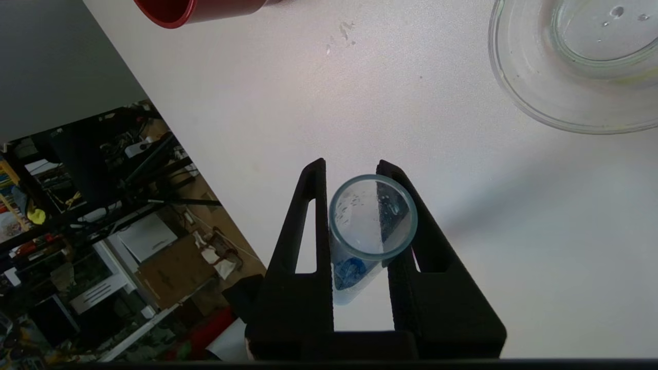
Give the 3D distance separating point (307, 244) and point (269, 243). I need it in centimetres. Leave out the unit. 7.8
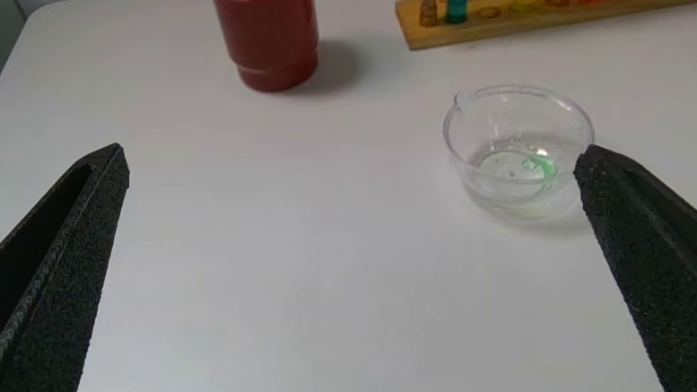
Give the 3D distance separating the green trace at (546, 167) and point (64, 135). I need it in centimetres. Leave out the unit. 37.5
